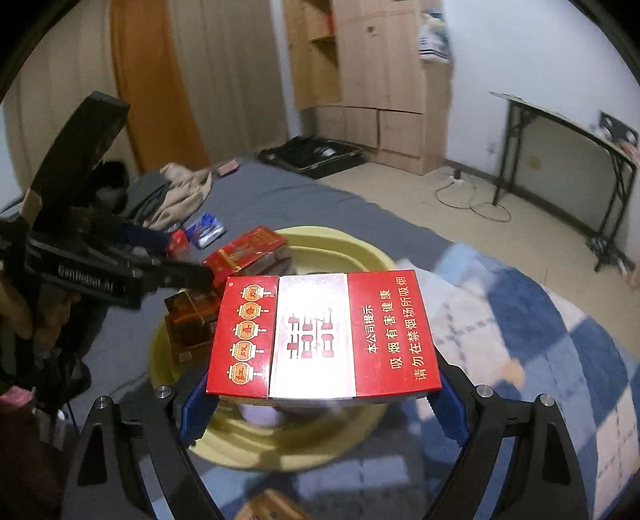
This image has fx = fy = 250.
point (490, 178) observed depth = 57 inches
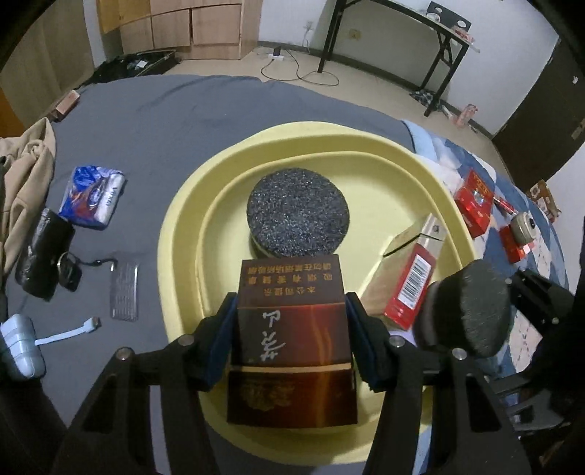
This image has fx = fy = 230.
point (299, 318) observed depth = 4 inches
